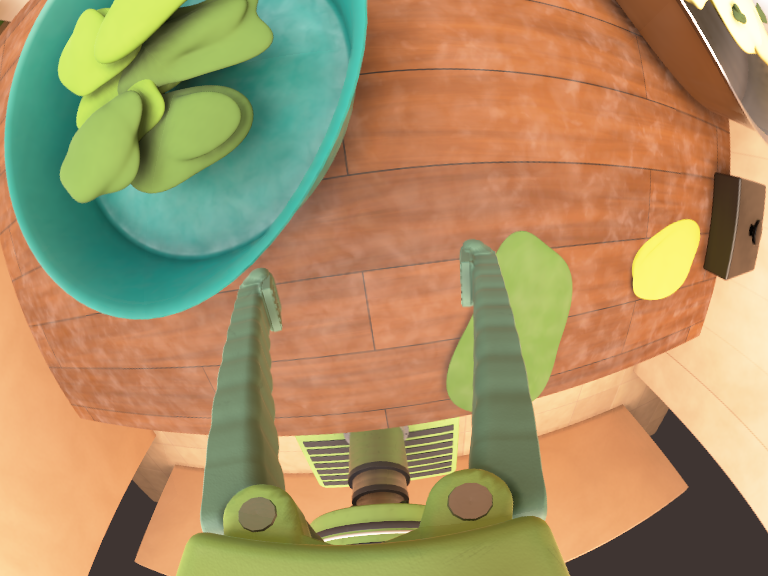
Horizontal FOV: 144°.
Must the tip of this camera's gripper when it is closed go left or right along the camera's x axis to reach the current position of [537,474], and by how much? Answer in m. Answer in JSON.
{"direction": "right", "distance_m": 0.048}

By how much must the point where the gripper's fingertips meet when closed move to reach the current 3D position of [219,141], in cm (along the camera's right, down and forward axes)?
(-16.1, -14.7, 3.2)

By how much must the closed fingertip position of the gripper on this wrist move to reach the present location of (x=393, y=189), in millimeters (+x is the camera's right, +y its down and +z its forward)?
(26, -126, 169)

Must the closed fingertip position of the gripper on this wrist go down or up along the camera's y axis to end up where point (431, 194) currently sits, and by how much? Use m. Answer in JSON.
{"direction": "up", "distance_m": 0.122}

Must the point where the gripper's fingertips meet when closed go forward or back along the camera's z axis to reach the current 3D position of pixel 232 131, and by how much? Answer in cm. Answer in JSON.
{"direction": "forward", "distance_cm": 3.1}

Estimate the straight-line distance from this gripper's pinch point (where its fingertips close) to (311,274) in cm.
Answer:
22.9

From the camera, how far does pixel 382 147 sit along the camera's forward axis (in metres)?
0.379

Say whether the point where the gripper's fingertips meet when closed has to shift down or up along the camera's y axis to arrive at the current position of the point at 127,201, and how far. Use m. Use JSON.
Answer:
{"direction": "up", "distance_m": 0.134}

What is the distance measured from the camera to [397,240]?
1.413 feet

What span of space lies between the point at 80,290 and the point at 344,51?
46.0 cm

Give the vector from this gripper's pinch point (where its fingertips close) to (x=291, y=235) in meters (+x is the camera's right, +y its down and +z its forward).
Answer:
(-0.119, -0.066, 0.184)

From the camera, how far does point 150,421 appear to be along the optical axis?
0.558 metres

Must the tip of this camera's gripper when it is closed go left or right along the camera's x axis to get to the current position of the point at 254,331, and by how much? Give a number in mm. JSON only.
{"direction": "left", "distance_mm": 52}

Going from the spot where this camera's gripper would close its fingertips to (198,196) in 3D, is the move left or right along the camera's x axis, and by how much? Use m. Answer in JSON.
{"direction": "left", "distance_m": 0.260}

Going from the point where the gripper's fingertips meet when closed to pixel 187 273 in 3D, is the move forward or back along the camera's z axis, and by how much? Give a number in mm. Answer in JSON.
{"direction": "forward", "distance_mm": 118}

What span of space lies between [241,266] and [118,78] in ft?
0.994

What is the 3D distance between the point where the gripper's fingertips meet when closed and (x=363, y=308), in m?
0.239

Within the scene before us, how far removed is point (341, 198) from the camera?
1.321 ft

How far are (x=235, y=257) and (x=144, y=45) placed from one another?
11.62 inches

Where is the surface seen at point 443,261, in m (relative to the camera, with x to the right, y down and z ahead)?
(0.088, -0.039, 0.447)
